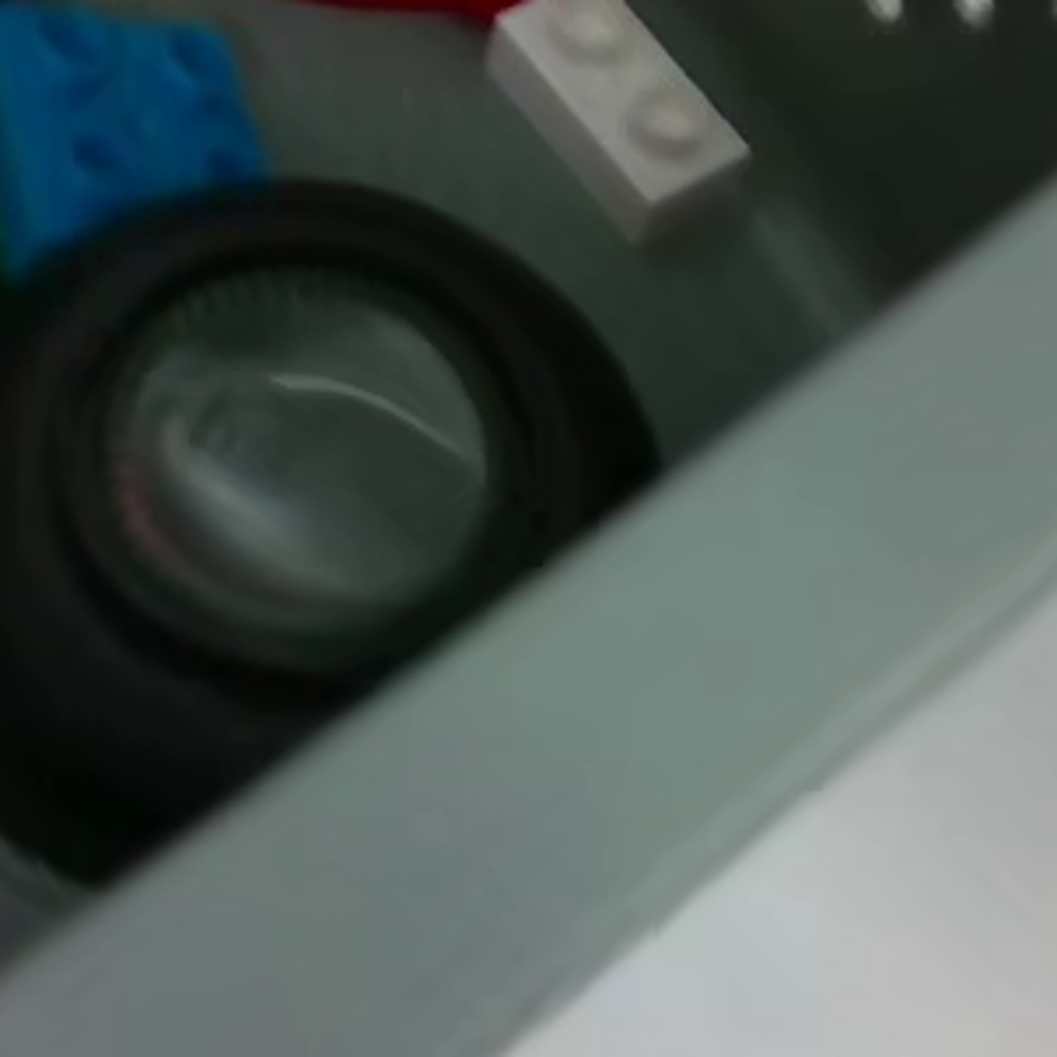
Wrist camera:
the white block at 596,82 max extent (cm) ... 3.2
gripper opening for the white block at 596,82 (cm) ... 1.7
